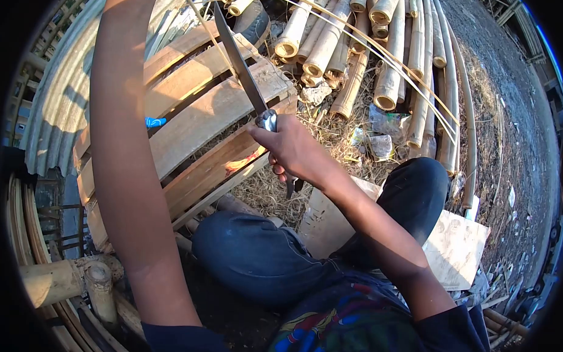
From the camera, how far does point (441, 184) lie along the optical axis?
10.42 inches

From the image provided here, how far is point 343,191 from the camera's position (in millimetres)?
212

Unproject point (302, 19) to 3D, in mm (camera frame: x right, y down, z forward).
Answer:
(66, -532, 468)

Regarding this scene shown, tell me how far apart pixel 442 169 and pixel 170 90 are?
57.5 centimetres

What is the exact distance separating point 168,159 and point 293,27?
516 mm

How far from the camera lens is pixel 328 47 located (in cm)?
50.0

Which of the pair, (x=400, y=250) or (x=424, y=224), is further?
(x=424, y=224)

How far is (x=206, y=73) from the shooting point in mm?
312

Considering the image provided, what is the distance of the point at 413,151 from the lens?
65.5 centimetres

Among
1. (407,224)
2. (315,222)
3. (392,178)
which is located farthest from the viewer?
(315,222)

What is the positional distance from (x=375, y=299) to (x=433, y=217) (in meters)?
0.211

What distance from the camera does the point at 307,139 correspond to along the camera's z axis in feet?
0.749

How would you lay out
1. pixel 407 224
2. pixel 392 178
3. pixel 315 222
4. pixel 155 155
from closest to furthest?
pixel 155 155
pixel 407 224
pixel 392 178
pixel 315 222

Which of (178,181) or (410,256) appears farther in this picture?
(178,181)

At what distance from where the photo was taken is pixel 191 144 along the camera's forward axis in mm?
286

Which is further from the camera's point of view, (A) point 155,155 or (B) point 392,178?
(B) point 392,178

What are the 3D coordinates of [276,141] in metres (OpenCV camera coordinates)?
(-0.007, -0.044, 0.231)

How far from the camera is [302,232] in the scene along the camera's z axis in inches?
26.37

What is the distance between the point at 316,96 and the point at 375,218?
582 millimetres

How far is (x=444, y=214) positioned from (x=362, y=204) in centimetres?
80.0

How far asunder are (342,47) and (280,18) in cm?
38.1

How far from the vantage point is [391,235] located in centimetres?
21.6

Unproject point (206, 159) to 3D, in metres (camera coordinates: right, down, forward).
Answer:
(-0.132, -0.028, 0.312)
